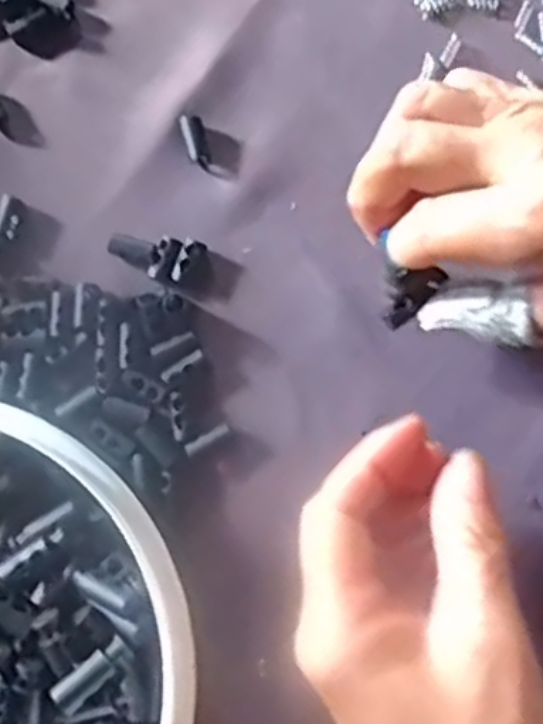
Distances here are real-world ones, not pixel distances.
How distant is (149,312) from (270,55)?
4.69 inches

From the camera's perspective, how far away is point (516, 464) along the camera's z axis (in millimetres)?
321

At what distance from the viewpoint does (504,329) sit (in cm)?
28.6

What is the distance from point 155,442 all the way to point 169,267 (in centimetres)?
6.8

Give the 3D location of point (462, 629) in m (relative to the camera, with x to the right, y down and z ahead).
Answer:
(0.054, 0.075, 0.241)

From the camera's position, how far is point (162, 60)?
0.346m

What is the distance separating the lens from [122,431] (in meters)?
0.324

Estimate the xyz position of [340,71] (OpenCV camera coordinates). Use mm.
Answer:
(29, -120, 340)

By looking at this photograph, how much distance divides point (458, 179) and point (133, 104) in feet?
0.492

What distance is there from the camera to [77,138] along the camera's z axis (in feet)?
1.133

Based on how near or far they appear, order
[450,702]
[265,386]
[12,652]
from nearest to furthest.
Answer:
[450,702] → [12,652] → [265,386]

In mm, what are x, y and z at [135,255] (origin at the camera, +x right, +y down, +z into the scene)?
(-54, -42, 335)

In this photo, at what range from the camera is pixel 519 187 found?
0.821 ft

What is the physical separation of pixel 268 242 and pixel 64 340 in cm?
8.8

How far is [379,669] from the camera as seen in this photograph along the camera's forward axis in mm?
236

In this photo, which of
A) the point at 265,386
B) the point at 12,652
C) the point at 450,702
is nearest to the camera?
the point at 450,702

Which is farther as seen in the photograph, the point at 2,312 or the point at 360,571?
the point at 2,312

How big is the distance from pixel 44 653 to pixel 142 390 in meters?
0.102

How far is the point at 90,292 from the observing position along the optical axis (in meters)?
0.331

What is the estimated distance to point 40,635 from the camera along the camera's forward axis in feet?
0.854

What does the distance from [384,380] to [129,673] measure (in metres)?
0.138

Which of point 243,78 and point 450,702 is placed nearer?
point 450,702
